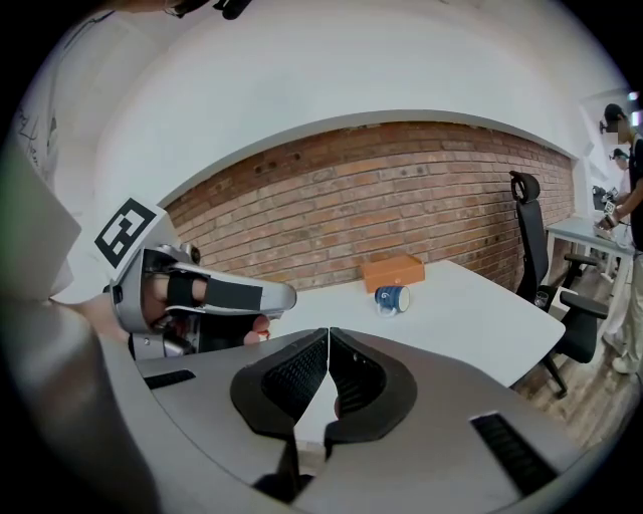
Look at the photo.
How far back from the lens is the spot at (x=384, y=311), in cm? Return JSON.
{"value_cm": 43.5}
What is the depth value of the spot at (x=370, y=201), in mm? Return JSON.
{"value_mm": 631}
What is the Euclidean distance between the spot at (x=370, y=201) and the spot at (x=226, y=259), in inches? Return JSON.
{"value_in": 31.3}
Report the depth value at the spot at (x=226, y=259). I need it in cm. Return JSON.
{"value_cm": 75.0}
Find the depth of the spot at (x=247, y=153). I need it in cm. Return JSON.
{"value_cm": 53.3}
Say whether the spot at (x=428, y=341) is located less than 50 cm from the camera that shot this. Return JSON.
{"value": true}
